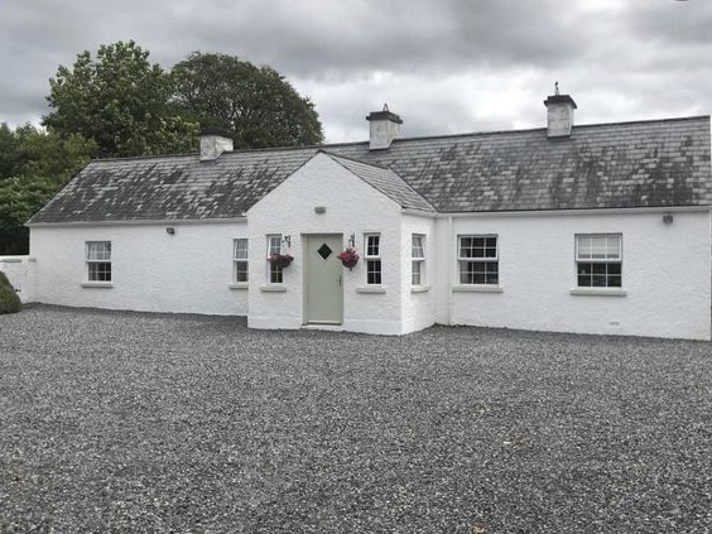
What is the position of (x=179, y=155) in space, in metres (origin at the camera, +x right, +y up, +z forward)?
(-5.75, 3.63, 25.04)

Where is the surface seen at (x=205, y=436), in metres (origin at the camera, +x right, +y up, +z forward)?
(-1.54, -1.73, 7.84)

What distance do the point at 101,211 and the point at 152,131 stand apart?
1517 cm

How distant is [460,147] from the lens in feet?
67.9

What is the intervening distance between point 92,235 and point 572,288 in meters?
14.2

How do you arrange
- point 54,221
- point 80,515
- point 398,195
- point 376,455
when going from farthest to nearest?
point 54,221 > point 398,195 > point 376,455 > point 80,515

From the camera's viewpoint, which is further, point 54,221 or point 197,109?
point 197,109

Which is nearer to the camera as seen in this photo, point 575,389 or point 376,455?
point 376,455

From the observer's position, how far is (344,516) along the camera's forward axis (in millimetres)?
5599

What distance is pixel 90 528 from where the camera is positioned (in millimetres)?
5402

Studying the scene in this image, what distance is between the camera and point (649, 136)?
60.0 ft

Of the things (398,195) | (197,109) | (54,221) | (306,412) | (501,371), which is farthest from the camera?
(197,109)

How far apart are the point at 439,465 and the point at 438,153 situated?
14789 mm

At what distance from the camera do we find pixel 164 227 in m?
21.9

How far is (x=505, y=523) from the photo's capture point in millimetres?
5446

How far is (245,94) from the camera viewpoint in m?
43.9

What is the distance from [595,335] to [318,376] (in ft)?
26.7

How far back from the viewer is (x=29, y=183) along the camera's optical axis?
98.3ft

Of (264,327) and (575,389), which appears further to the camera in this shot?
(264,327)

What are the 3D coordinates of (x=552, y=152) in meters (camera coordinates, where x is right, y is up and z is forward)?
(4.95, 2.89, 19.17)

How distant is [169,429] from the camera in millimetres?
8099

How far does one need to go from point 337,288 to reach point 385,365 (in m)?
5.14

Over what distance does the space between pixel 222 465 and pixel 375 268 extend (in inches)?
409
